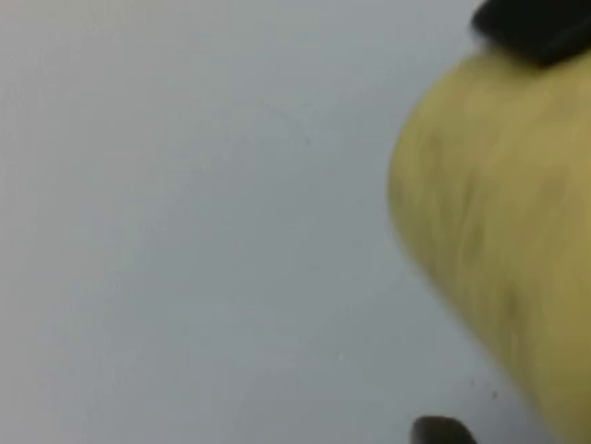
Depth to the spot at pixel 203,34, please.
0.462 meters.
Can you measure the spot at pixel 173,353 to the spot at pixel 203,34?
0.185 meters.
hey which is further back, the spot at pixel 445,405 or the spot at pixel 173,238
The spot at pixel 445,405.
Distance of the spot at pixel 142,297 from camera < 0.2 meters? Yes or no?
No.
Quick one: depth of the spot at pixel 361,418?
0.538 meters.
What's the camera's distance to the spot at pixel 346,316?
0.523 meters.
Give the depth of the spot at pixel 173,353 relative to the camera.
0.485 meters.
